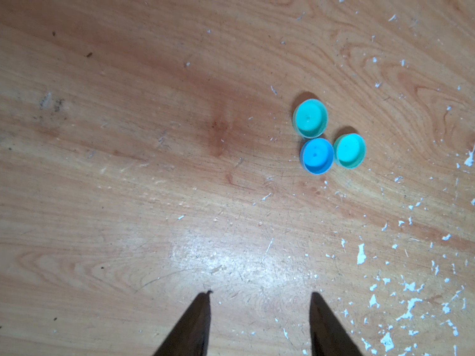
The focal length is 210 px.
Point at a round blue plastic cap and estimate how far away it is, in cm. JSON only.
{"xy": [317, 155], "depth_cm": 17.1}
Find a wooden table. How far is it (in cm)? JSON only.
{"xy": [82, 196], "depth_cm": 14.2}
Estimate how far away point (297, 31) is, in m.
0.152
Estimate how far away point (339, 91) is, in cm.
16.8
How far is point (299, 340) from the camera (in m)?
0.203
